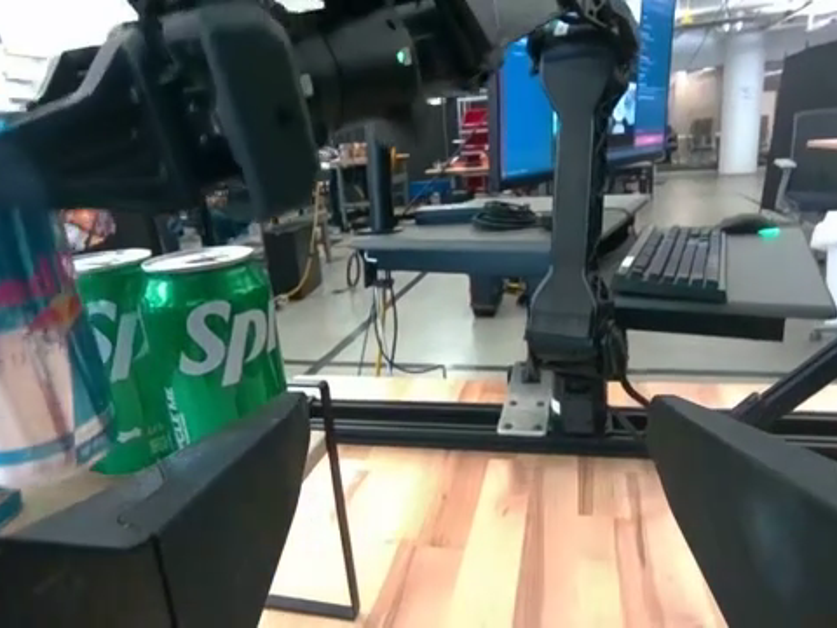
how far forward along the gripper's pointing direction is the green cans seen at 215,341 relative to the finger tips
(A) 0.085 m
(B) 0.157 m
B
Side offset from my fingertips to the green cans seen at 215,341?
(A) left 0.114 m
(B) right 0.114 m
A
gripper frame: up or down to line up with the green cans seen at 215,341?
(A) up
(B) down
B
